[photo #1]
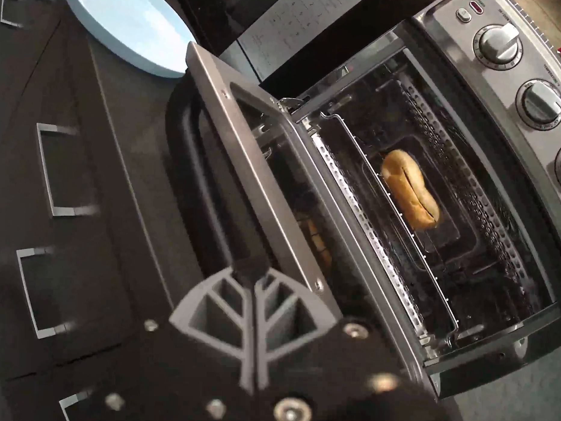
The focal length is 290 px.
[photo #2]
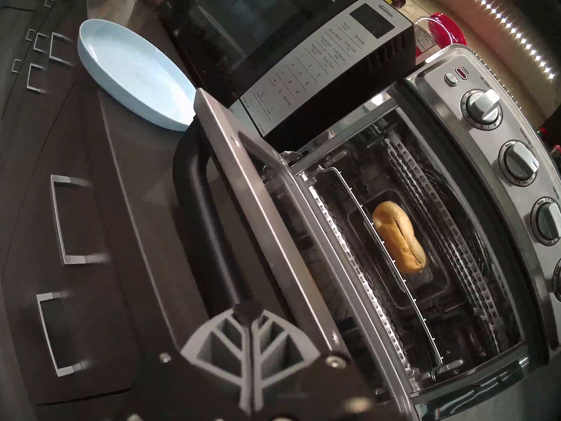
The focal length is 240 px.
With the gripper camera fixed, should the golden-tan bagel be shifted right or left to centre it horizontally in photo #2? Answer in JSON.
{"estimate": "left"}
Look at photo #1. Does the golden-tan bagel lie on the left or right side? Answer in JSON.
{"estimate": "right"}
